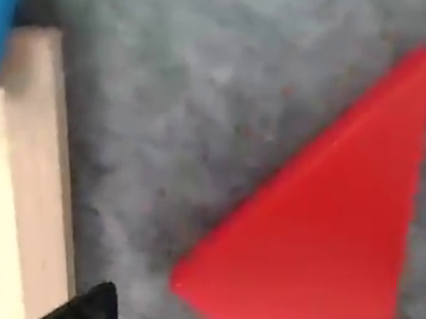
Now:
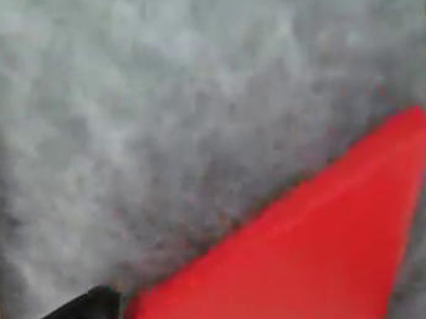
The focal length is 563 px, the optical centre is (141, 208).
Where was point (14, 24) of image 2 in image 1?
out of view
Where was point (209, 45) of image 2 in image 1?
[291, 2]
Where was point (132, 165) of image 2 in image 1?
[213, 113]
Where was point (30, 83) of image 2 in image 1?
[135, 36]
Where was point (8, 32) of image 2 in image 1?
out of view
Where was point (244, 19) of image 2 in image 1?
out of view
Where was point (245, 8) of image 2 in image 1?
out of view
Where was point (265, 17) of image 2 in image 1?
out of view
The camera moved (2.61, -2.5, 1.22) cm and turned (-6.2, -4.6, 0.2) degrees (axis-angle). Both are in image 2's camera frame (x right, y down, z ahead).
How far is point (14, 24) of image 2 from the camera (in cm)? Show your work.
In image 1: out of view, so can't triangulate
Depth ~ 8.9 cm
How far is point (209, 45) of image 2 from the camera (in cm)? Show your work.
In image 1: (291, 2)
Lens distortion: small
With the camera's turn undone = (291, 2) rotated by (6.2, 4.6, -0.2) degrees = (348, -77)
Parallax in x = 348 - 209 = 139 px
Pixels from centre = 348 - 141 = 207 px
Depth = (focal length * move right - pixels from centre * move ahead) / parallax = (563 * 2.61 - 207 * 1.22) / 139 = (1469.43 - 252.54) / 139 = 1216.89 / 139 = 8.8 cm
